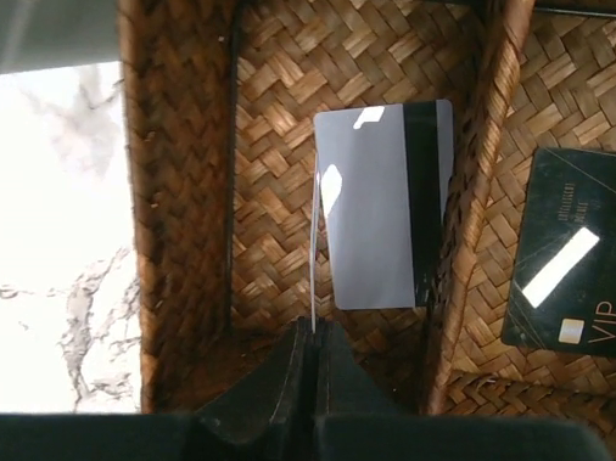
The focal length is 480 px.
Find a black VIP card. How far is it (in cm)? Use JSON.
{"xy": [598, 212], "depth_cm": 18.6}
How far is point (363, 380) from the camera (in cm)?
9.5
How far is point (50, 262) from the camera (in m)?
0.242
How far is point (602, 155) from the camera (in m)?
0.179
